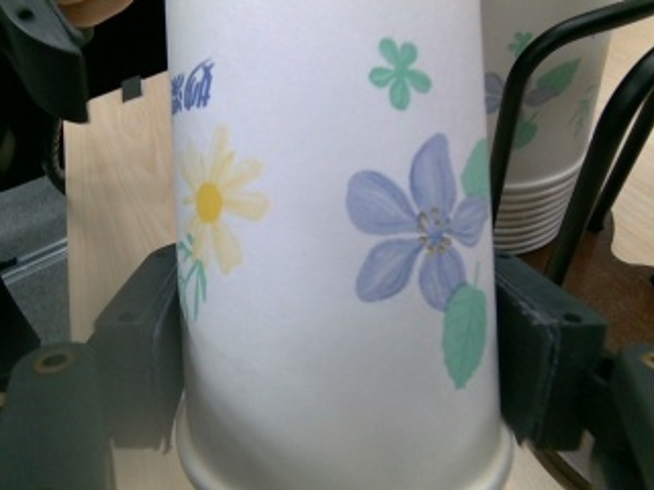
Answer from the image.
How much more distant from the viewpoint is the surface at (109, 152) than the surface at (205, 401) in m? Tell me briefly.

The range offset of the surface at (109, 152) beyond the surface at (205, 401) is 0.300 m.

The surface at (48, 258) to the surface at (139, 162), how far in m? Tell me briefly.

The distance from the surface at (48, 258) to the surface at (139, 162) is 1.117 m.

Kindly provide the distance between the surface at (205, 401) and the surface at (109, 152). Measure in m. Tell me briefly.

distance from the surface at (205, 401) to the surface at (109, 152) is roughly 0.358 m

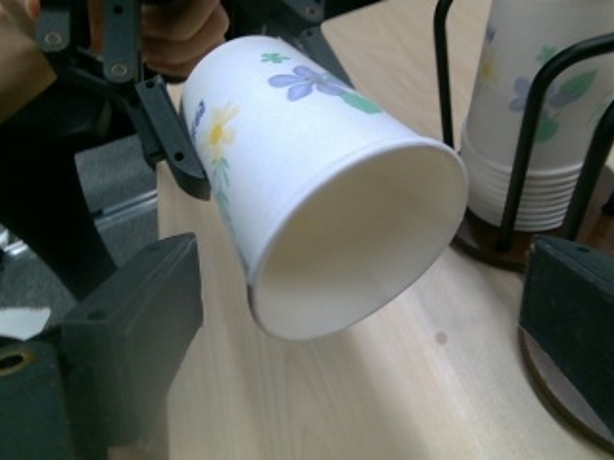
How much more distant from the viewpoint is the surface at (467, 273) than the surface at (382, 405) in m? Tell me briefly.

The range offset of the surface at (467, 273) beyond the surface at (382, 405) is 0.034 m.

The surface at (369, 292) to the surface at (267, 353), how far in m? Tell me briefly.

The distance from the surface at (369, 292) to the surface at (267, 353) is 0.114 m.

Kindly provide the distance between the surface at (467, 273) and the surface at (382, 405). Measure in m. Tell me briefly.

distance from the surface at (467, 273) to the surface at (382, 405) is roughly 0.088 m

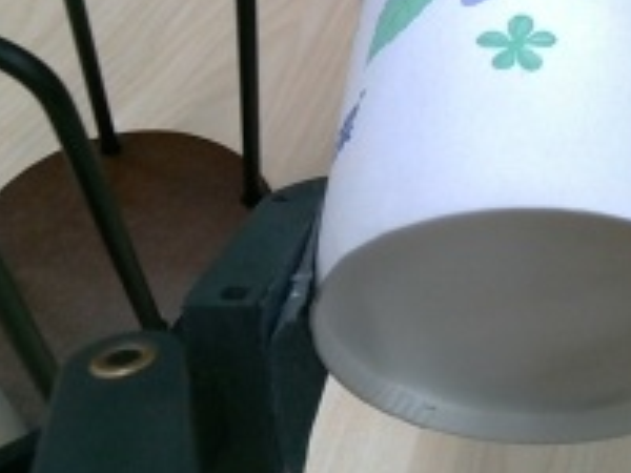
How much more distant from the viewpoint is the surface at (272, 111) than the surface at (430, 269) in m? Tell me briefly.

The range offset of the surface at (272, 111) beyond the surface at (430, 269) is 0.265 m.

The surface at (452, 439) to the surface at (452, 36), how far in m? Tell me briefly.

The distance from the surface at (452, 439) to the surface at (452, 36) is 0.185 m.

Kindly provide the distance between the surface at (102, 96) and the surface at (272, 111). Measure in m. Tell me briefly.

distance from the surface at (102, 96) to the surface at (272, 111) is roughly 0.080 m

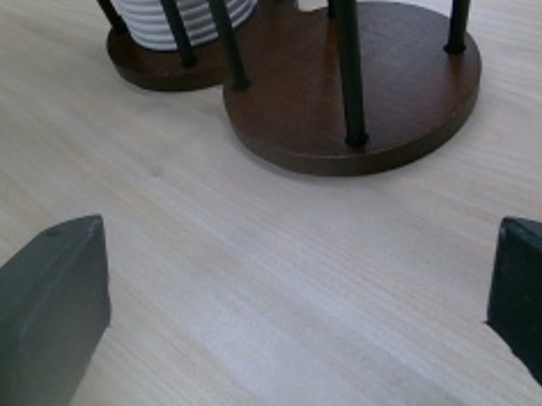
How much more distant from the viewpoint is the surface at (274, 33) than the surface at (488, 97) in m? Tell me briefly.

The range offset of the surface at (274, 33) beyond the surface at (488, 97) is 0.042 m.

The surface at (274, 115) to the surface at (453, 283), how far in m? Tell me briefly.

The distance from the surface at (274, 115) to the surface at (453, 283) is 0.096 m.

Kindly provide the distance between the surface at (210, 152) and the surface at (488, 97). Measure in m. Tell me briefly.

distance from the surface at (210, 152) to the surface at (488, 97) is roughly 0.115 m

